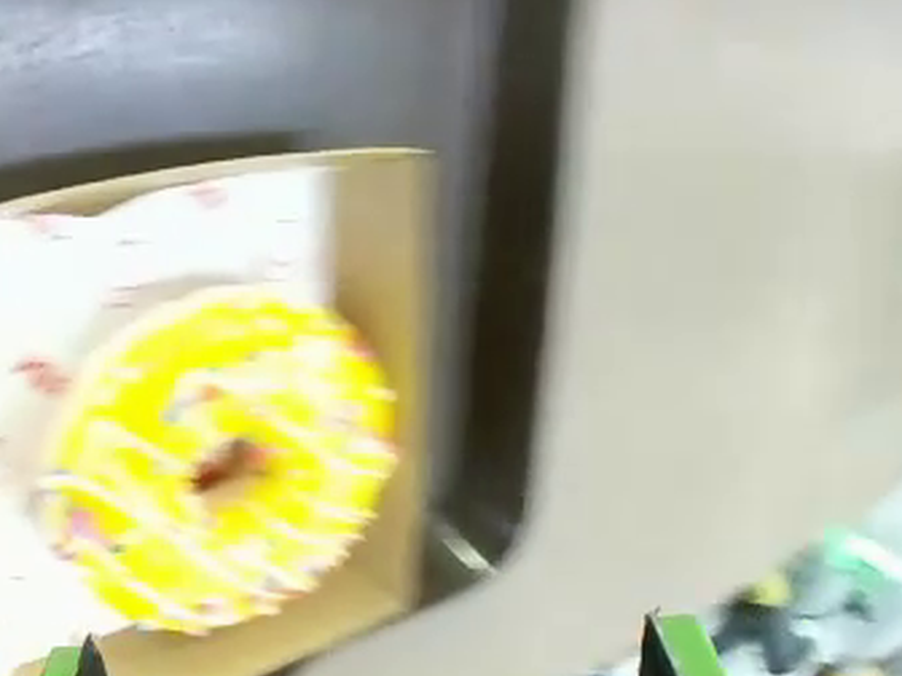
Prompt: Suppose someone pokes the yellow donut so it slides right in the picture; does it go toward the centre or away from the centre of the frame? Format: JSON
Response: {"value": "toward the centre"}

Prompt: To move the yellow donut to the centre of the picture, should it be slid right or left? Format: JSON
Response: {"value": "right"}

